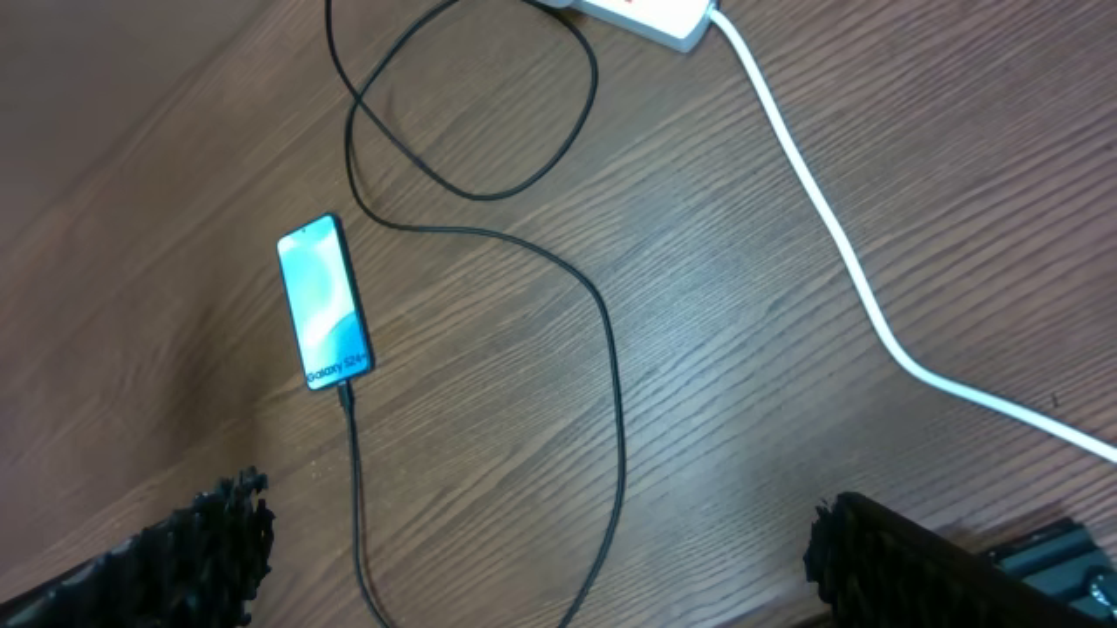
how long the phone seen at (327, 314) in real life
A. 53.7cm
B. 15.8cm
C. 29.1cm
B
